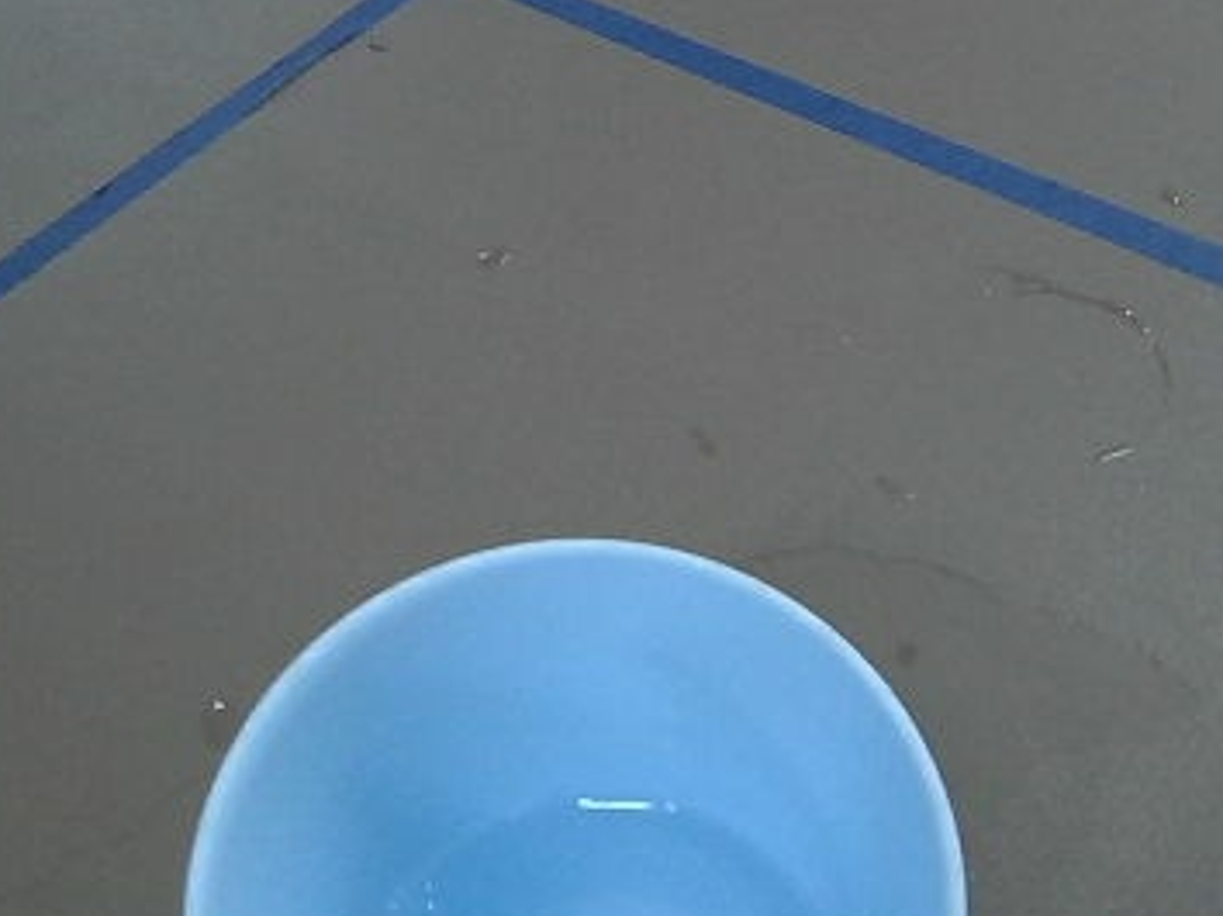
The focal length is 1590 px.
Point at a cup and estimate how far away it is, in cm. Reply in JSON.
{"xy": [578, 872], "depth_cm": 21.5}
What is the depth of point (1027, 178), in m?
0.33
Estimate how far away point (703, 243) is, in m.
0.33
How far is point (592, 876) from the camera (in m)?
0.21
